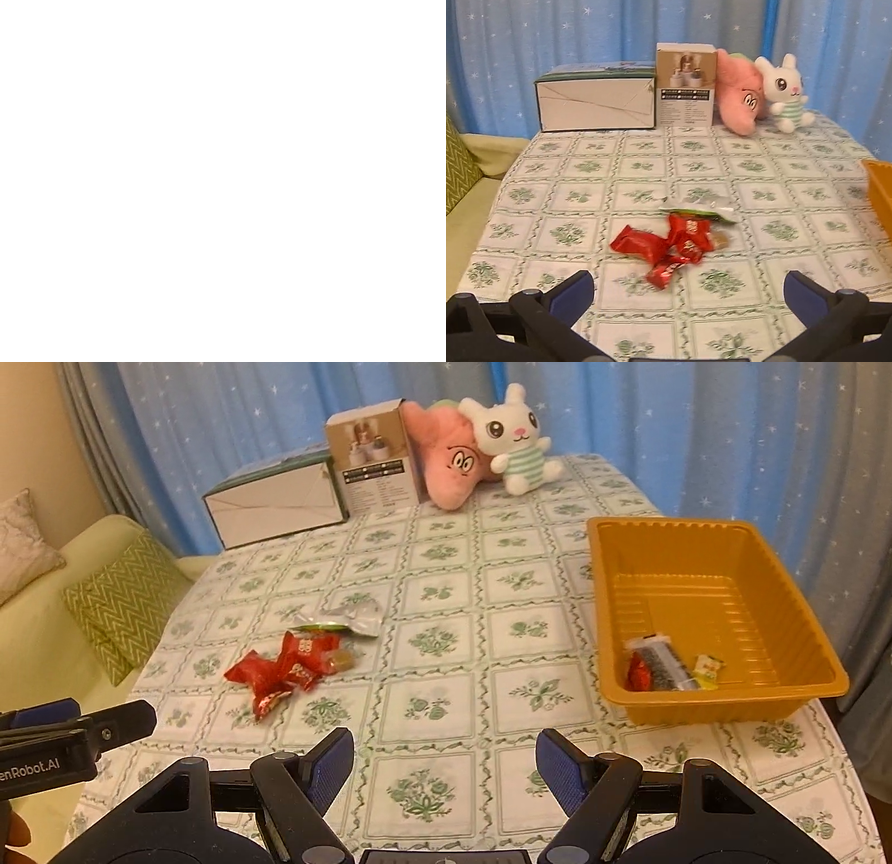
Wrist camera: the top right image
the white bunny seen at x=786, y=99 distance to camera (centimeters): 67.8
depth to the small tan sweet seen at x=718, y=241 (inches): 15.5
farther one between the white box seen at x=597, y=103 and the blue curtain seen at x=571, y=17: blue curtain
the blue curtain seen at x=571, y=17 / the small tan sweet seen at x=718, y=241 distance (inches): 35.1
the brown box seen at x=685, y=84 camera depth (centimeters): 68.0
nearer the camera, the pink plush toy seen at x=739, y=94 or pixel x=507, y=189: pixel x=507, y=189
